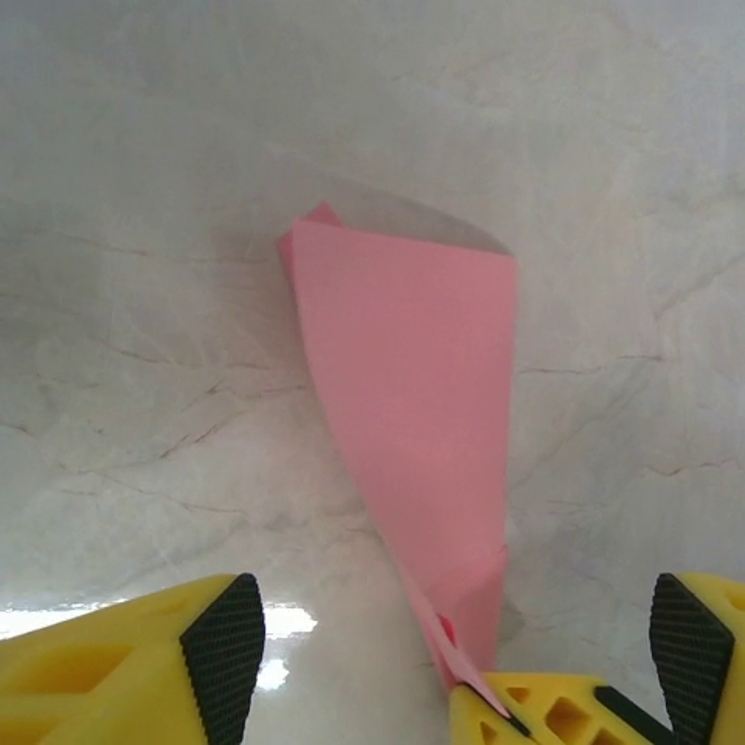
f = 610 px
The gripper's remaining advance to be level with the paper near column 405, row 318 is 10 cm.
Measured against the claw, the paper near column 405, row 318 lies left.
